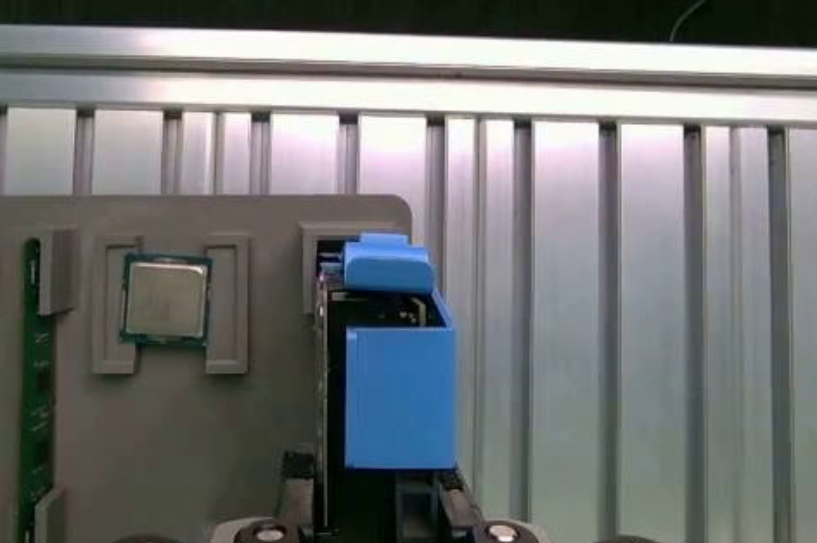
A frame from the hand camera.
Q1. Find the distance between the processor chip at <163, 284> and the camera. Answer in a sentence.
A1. In this image, the depth of the processor chip at <163, 284> is roughly 28.5 centimetres.

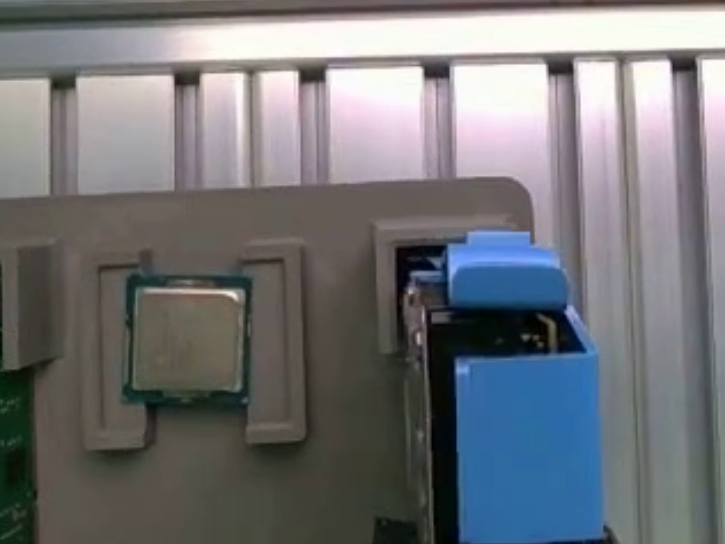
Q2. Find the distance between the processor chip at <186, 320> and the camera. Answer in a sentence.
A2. In this image, the depth of the processor chip at <186, 320> is roughly 26.3 centimetres.

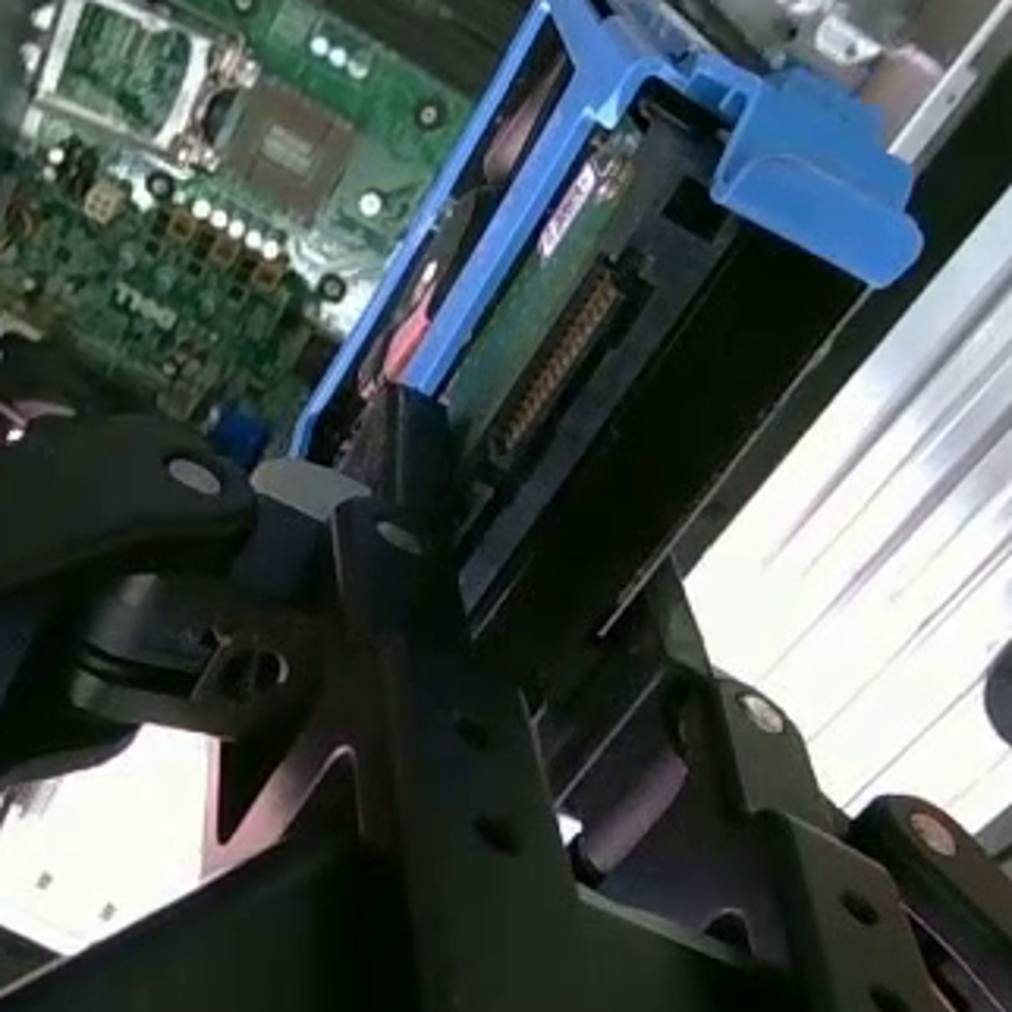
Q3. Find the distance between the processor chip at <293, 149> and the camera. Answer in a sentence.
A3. In this image, the depth of the processor chip at <293, 149> is roughly 45.2 centimetres.

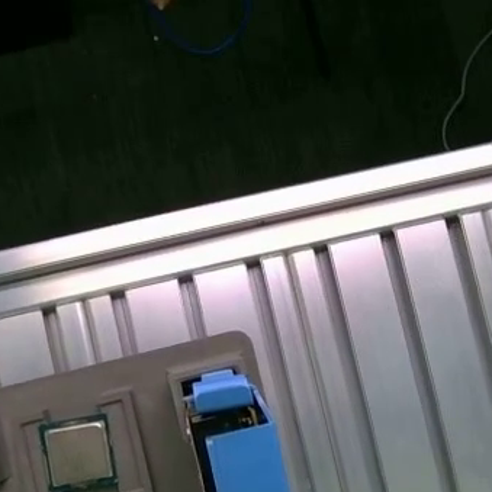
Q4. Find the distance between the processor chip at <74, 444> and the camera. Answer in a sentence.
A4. In this image, the depth of the processor chip at <74, 444> is roughly 30.1 centimetres.

